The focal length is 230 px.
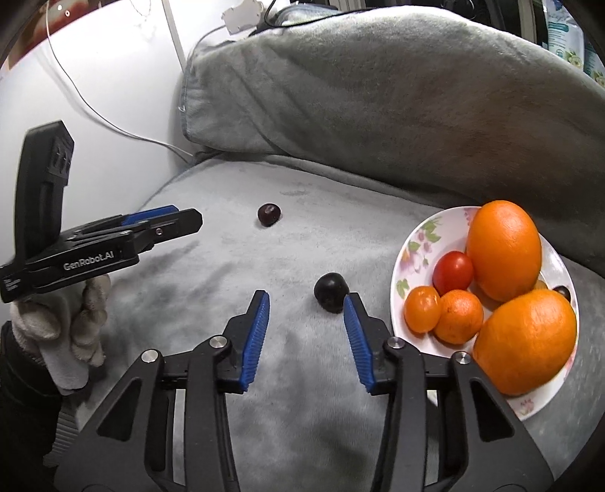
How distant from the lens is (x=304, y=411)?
0.119 metres

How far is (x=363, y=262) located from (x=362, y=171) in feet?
0.402

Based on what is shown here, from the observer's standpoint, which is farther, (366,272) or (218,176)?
(218,176)

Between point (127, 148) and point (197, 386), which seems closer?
point (197, 386)

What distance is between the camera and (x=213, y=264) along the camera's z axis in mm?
221

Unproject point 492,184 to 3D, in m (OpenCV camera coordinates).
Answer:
(0.176, -0.050, 0.160)

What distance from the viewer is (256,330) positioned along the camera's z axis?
0.090 meters

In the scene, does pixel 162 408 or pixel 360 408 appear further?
pixel 360 408

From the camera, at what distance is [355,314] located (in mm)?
100

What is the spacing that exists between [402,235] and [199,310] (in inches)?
7.76

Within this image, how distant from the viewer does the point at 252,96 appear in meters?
0.268

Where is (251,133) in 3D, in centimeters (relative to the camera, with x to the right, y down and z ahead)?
(-7.8, -15.7, 31.8)

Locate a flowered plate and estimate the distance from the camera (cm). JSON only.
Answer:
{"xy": [416, 242], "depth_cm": 16.1}

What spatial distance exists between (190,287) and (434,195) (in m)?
0.271

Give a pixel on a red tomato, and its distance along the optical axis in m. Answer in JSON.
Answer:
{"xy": [453, 270], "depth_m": 0.135}

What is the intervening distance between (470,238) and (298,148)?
0.238 meters

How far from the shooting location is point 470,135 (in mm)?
144

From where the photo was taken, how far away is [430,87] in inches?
5.45

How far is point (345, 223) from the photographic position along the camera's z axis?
0.738 ft
